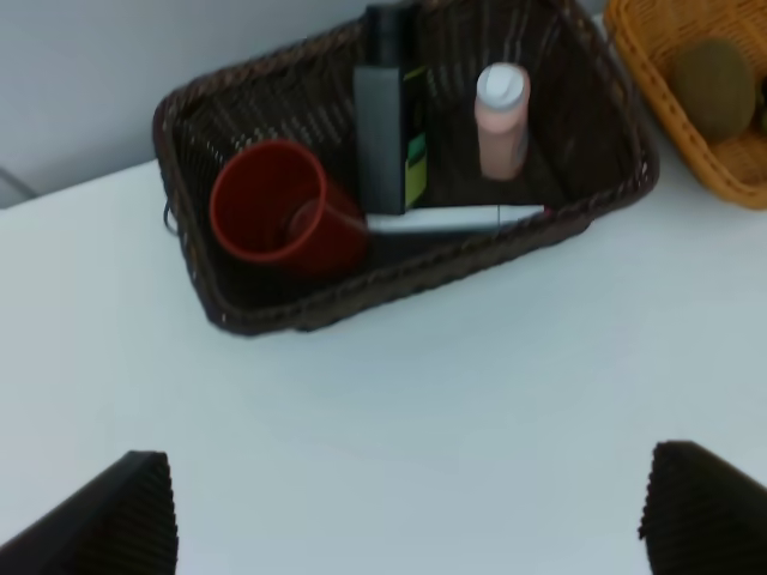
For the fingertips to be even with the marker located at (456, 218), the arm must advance 40 centimetres.
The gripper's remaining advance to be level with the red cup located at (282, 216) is 40 centimetres.
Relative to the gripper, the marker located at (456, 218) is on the right.
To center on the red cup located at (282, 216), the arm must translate left.
